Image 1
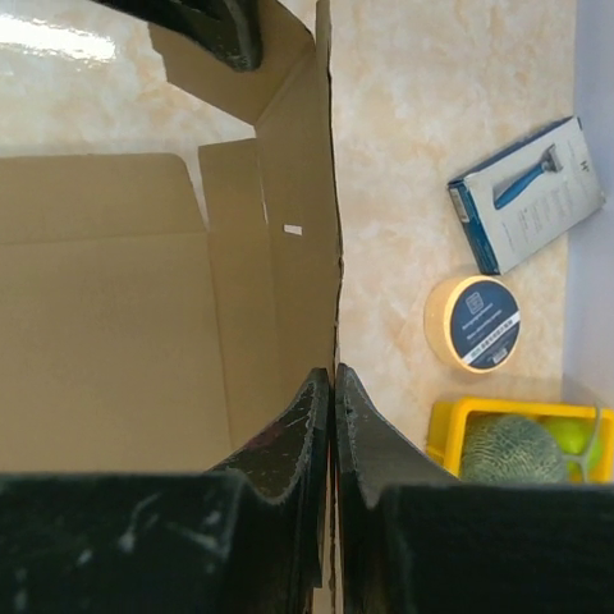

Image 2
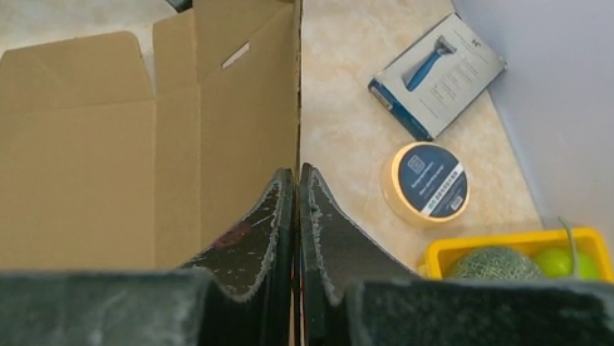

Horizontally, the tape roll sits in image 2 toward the right.
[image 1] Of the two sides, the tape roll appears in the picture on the right.
